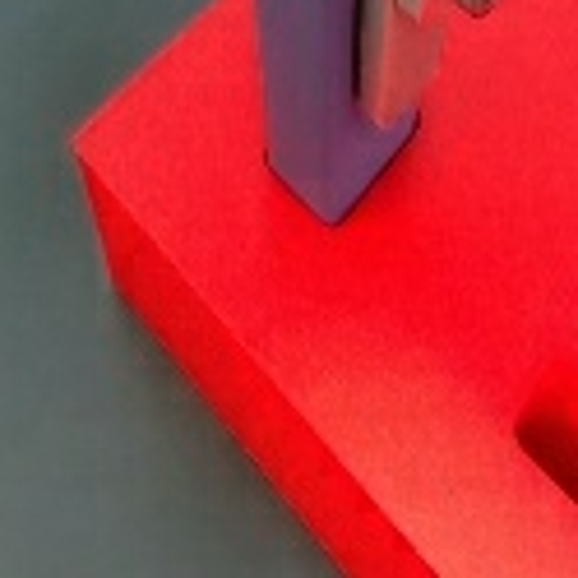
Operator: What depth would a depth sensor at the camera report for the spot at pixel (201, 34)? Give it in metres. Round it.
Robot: 0.19
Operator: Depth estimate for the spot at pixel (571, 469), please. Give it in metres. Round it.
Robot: 0.16
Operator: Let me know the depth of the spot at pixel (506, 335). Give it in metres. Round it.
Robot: 0.15
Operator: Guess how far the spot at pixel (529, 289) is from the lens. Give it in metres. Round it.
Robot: 0.16
